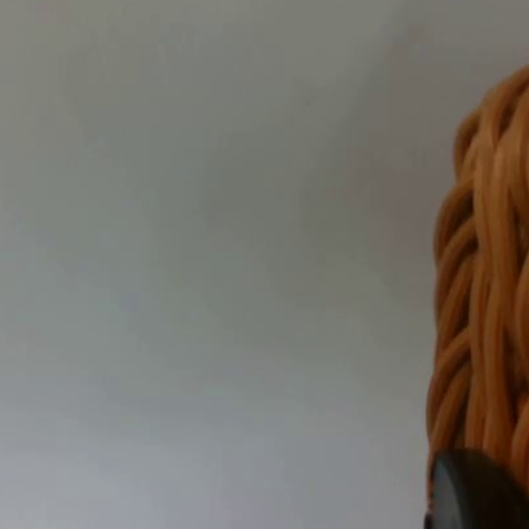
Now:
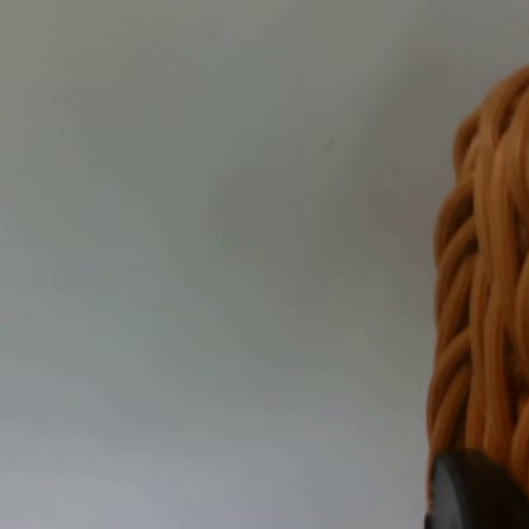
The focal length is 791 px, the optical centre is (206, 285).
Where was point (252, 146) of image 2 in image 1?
[240, 123]
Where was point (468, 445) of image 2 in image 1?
on the gripper
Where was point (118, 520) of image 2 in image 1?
[105, 502]
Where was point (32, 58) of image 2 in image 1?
[13, 33]
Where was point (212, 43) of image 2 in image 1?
[198, 17]
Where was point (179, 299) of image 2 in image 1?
[165, 279]
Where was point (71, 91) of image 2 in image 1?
[54, 67]
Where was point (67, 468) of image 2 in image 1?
[54, 451]
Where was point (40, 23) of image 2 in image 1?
out of view
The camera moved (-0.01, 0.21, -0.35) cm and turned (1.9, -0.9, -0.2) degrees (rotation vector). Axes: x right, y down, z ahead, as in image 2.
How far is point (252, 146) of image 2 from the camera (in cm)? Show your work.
Match in image 1: (240, 123)
Lens distortion: small
Without the rotation = (240, 123) rotated by (-1.9, 0.9, 0.2) degrees = (253, 150)
Disparity in y = 150 - 146 = 4 px, too small to triangulate
Estimated depth ~ 28.7 cm
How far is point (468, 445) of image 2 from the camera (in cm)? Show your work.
Match in image 1: it moves with the camera, so can't triangulate
Estimated depth ~ 14.1 cm
